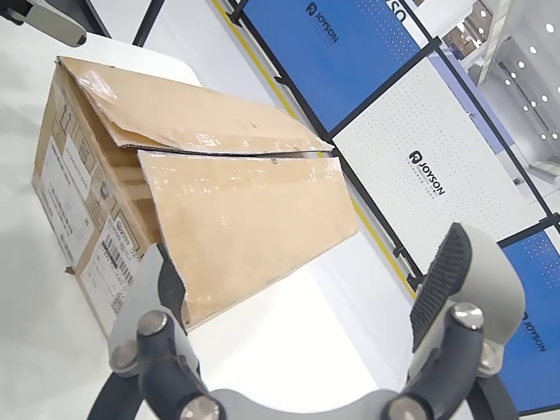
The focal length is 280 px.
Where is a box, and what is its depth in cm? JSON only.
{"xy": [212, 192], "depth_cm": 22.4}
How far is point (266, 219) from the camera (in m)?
0.27
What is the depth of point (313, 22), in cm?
225.4
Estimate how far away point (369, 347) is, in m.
1.50
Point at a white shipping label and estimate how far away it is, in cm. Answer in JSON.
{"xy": [81, 176], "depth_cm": 22.1}
